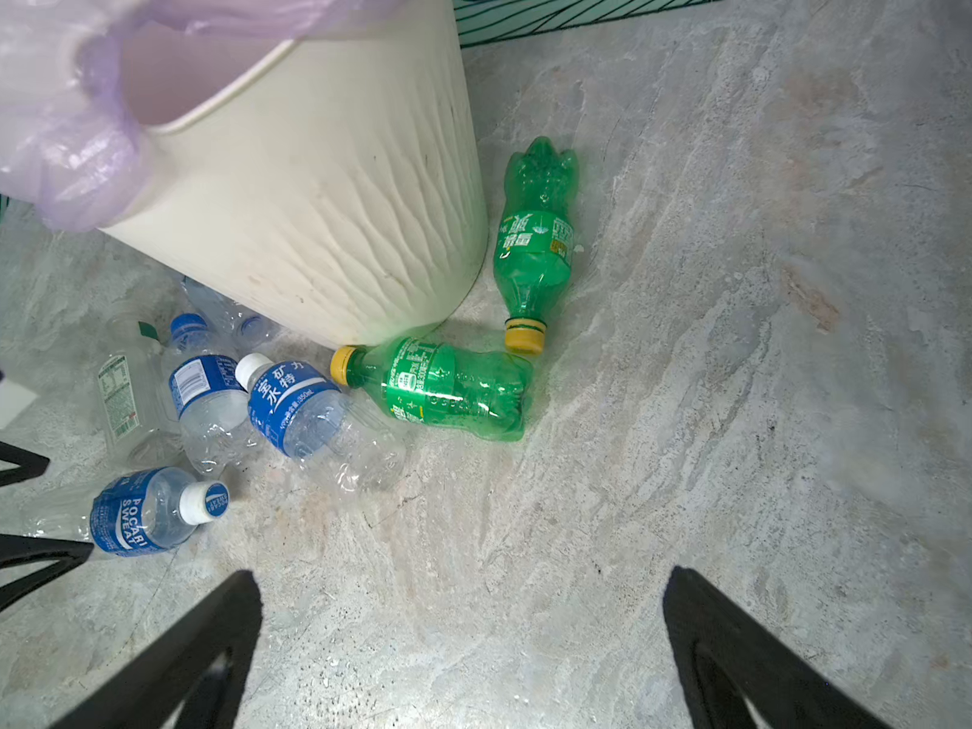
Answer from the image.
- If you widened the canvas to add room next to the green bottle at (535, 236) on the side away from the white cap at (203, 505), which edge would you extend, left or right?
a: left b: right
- b
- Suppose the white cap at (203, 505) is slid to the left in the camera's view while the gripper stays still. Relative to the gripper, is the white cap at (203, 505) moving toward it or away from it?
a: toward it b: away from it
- b
